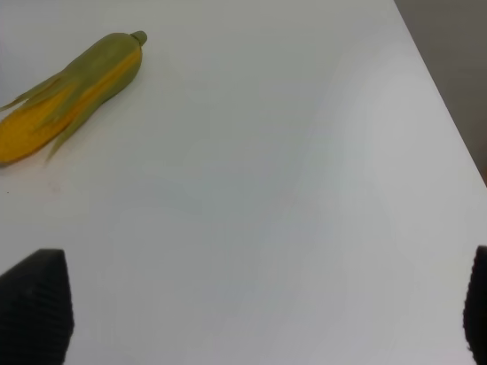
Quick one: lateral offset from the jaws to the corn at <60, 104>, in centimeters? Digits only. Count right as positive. -18
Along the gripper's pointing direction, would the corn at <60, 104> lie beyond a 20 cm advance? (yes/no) Yes.
